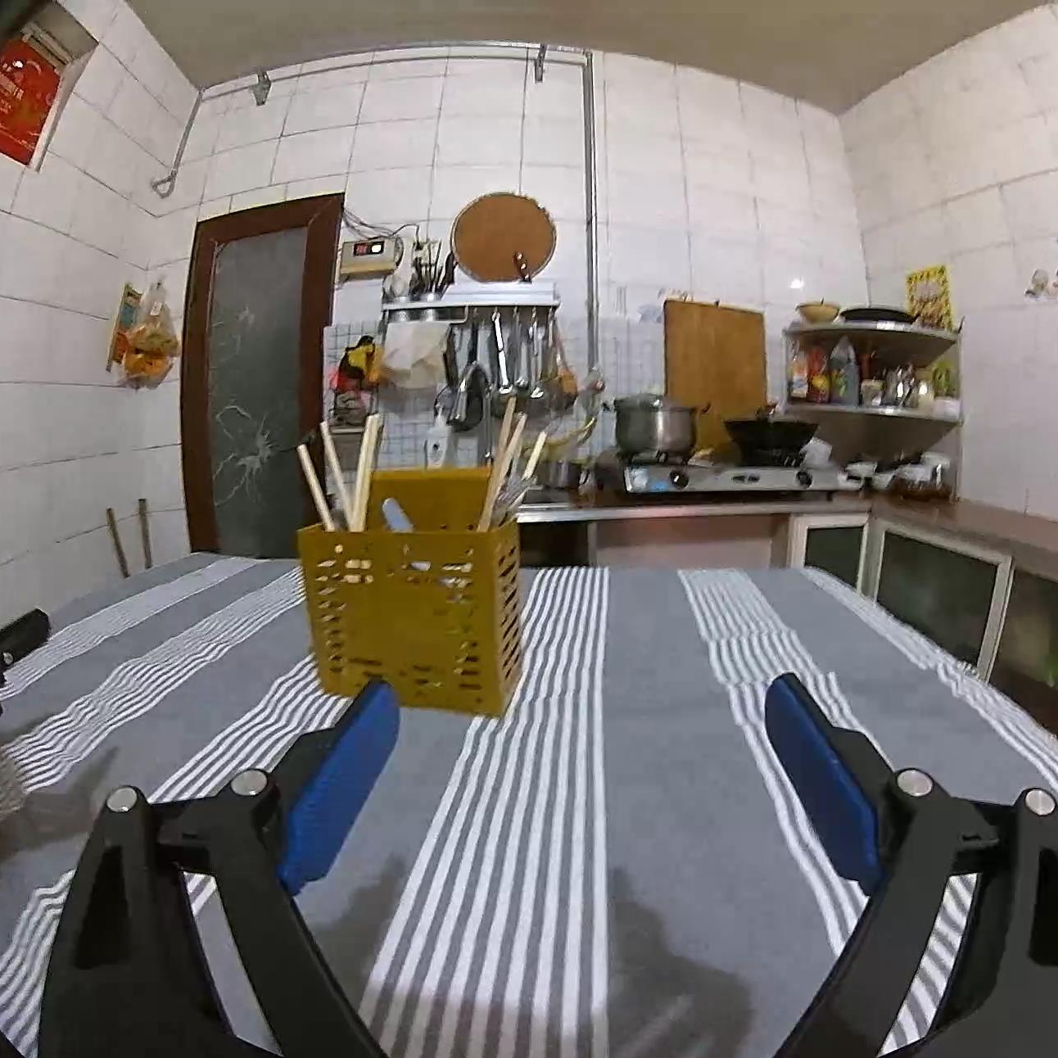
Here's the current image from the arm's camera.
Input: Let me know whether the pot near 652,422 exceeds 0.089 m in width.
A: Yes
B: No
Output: A
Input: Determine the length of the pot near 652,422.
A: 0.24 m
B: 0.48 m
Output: A
